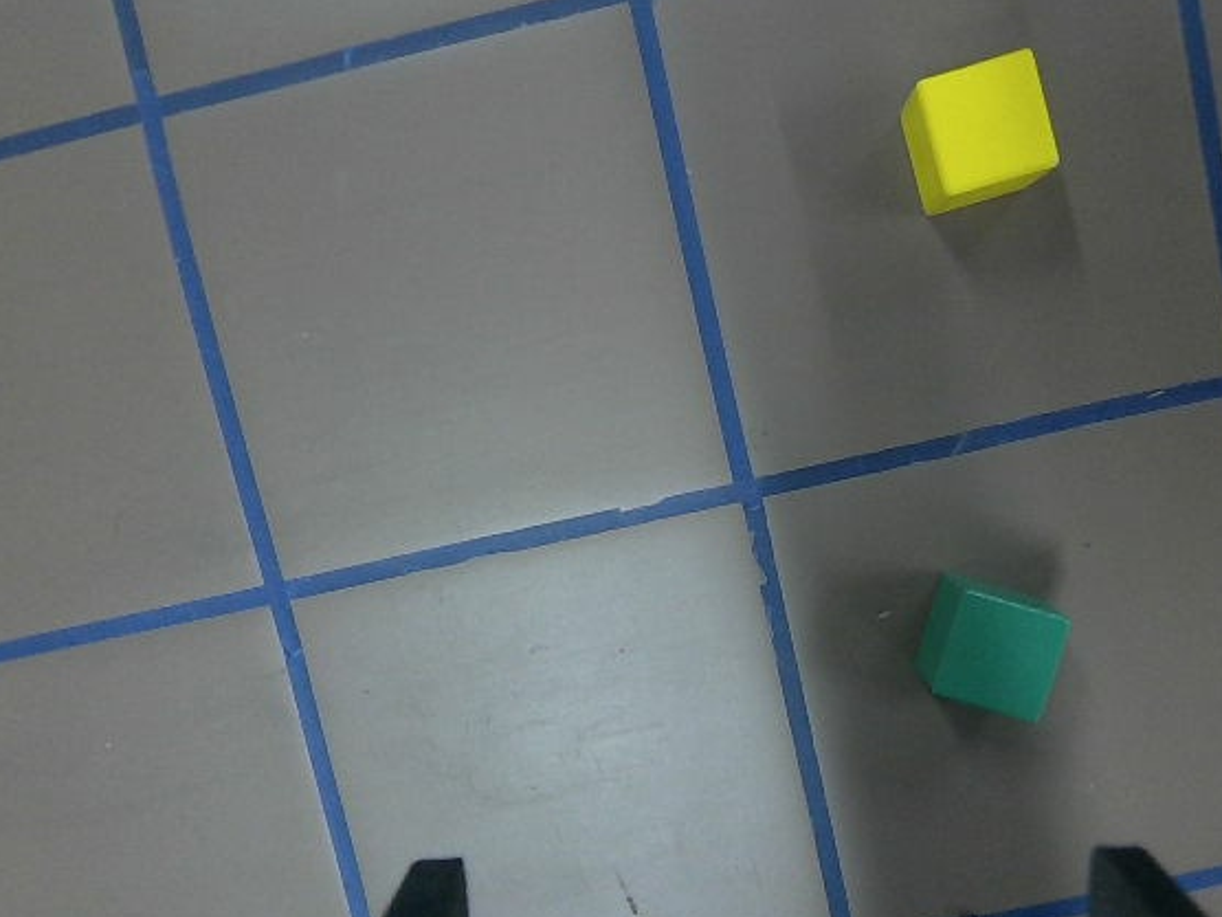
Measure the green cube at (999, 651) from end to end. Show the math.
Real span ~ 6.0 cm
Endpoints: (925, 628), (1055, 668)
Span in pixels = sqrt((1055 - 925)**2 + (668 - 628)**2) = 136 px
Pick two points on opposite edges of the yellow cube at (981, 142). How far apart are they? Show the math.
Real span ~ 5.3 cm
Endpoints: (962, 70), (995, 195)
Span in pixels = sqrt((995 - 962)**2 + (195 - 70)**2) = 129 px
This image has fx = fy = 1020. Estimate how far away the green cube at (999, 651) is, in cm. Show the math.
Distance = focal length * real span / span in pixels = 1020 * 6.0 / 136 = 45.0 cm
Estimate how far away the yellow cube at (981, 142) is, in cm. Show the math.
Distance = focal length * real span / span in pixels = 1020 * 5.3 / 129 = 41.9 cm
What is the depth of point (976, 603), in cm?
45.0
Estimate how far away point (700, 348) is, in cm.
48.6
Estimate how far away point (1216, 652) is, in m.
0.49
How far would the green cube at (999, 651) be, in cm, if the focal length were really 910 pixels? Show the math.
Distance = focal length * real span / span in pixels = 910 * 6.0 / 136 = 40.1 cm
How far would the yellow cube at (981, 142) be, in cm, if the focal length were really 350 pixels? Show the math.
Distance = focal length * real span / span in pixels = 350 * 5.3 / 129 = 14.4 cm
